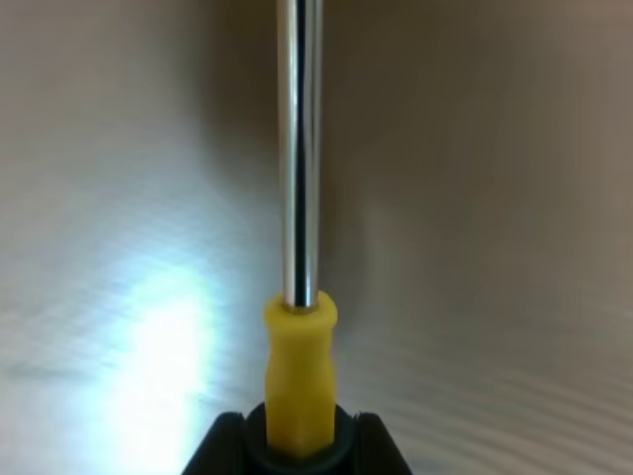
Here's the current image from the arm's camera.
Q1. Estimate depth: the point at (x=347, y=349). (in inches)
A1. 8.2

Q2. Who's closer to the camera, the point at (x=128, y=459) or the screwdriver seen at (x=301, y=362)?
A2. screwdriver seen at (x=301, y=362)

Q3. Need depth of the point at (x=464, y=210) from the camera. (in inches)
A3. 7.9

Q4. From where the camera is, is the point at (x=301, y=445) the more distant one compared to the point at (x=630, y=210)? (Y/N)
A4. N.

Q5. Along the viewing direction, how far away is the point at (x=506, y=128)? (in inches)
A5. 7.7

